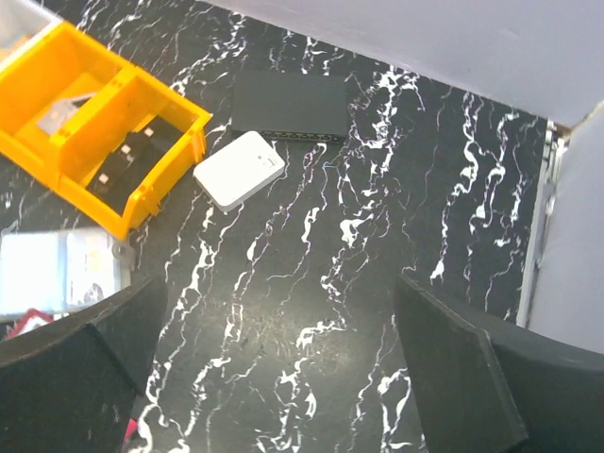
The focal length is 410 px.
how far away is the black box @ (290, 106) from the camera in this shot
574 mm
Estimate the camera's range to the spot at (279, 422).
453 mm
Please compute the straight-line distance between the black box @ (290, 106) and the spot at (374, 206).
182 mm
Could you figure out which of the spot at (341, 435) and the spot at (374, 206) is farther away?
the spot at (374, 206)
